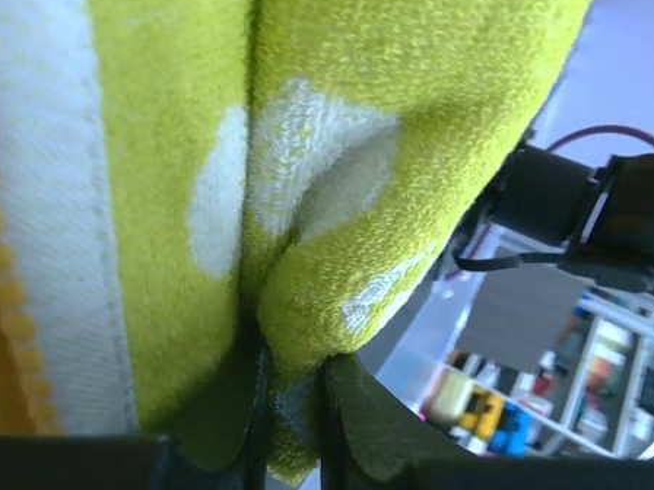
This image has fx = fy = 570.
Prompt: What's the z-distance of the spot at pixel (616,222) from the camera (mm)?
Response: 364 millimetres

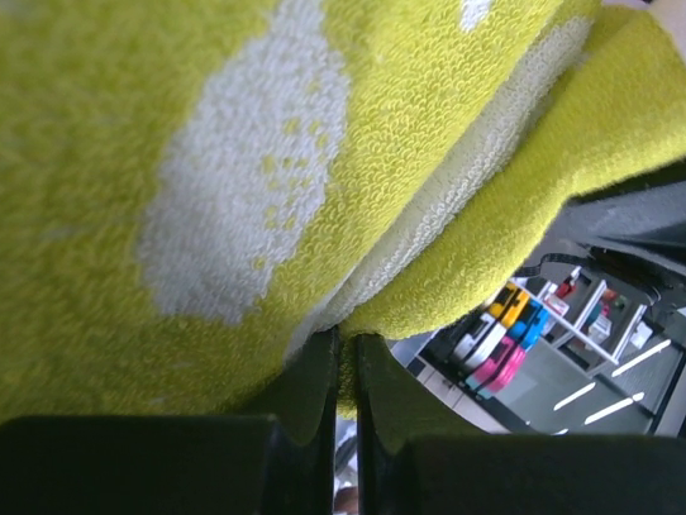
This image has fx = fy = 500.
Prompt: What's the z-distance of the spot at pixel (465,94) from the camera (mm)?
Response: 86 millimetres

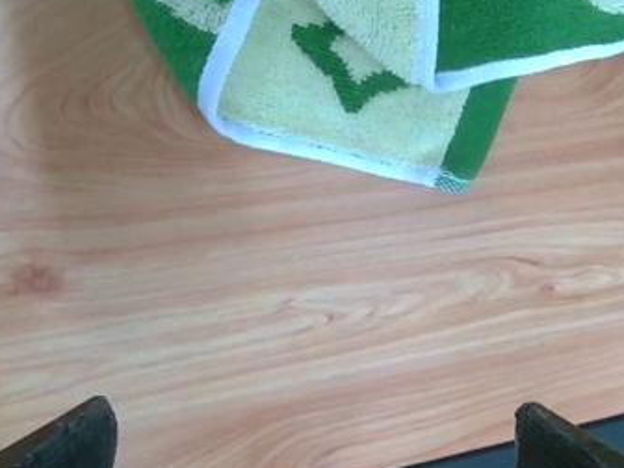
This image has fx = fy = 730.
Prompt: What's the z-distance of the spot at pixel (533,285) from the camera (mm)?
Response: 278 millimetres

